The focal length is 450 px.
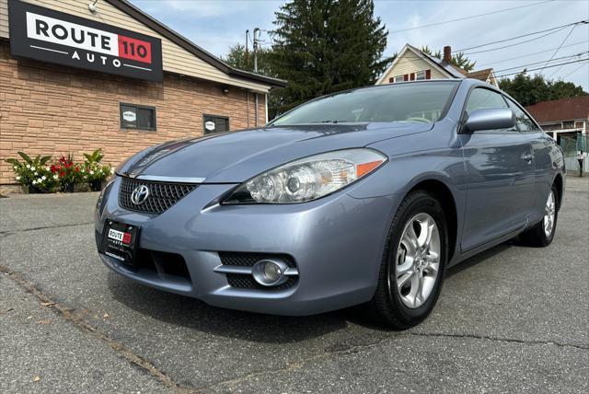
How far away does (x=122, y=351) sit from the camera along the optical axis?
202 cm

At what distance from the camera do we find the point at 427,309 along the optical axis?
2.42 meters

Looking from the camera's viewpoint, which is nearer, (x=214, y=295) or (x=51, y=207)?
(x=214, y=295)

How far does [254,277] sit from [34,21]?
29.8 feet

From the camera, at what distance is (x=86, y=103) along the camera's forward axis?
9859 mm

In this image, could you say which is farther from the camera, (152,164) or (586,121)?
(586,121)

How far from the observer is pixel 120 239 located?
2.21 meters

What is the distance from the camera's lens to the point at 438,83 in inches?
130

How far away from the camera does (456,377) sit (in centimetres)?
186

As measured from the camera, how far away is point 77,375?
1.82 m

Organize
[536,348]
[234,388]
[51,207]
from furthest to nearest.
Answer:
[51,207]
[536,348]
[234,388]

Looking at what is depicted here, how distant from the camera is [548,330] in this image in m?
2.38

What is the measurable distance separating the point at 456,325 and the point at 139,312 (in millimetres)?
1715

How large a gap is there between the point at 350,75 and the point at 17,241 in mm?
25845

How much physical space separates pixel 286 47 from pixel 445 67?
10.8 meters

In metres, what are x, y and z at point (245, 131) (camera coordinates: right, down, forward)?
(-0.32, -0.43, 2.92)

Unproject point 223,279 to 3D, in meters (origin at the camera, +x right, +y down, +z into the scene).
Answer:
(-0.31, 0.35, 1.93)

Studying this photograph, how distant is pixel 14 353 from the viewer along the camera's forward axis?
2004mm

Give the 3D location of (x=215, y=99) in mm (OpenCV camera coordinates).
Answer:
(-2241, -2766, 12758)

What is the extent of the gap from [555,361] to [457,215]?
2.88 ft

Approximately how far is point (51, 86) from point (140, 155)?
7931 mm

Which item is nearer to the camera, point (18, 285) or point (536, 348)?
point (536, 348)

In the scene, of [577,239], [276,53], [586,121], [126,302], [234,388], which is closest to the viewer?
[234,388]
